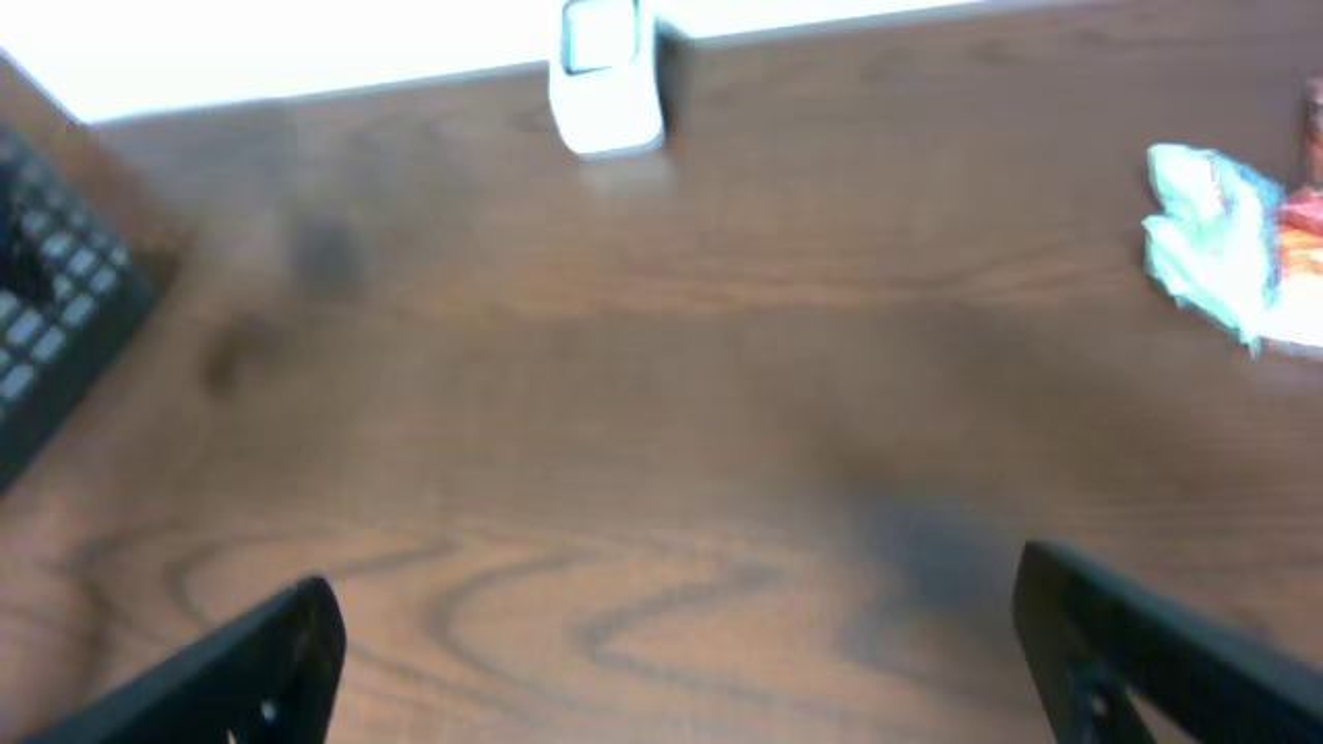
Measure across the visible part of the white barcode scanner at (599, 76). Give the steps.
Real size ≈ 8.9 cm
Endpoints: (550, 81), (655, 71)
Apparent size = sqrt((655 - 550)^2 + (81 - 71)^2) = 105 px
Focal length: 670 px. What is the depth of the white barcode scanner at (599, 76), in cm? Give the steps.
Depth = focal length * real size / apparent size = 670 * 8.9 / 105 = 56.8 cm
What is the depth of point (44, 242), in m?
0.525
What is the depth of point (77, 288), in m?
0.552
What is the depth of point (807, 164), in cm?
52.8
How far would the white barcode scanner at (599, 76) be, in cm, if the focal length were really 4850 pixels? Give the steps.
Depth = focal length * real size / apparent size = 4850 * 8.9 / 105 = 411.1 cm
